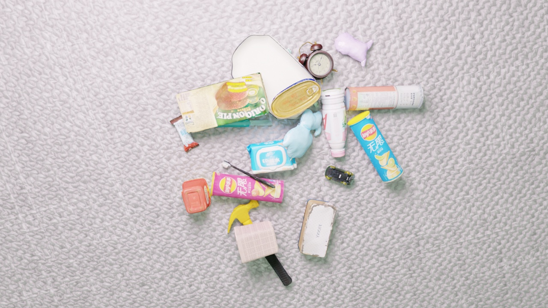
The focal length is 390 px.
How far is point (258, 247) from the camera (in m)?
1.198
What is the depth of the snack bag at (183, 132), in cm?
113.3
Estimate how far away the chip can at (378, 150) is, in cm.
114.9
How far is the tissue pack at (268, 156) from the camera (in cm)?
114.7
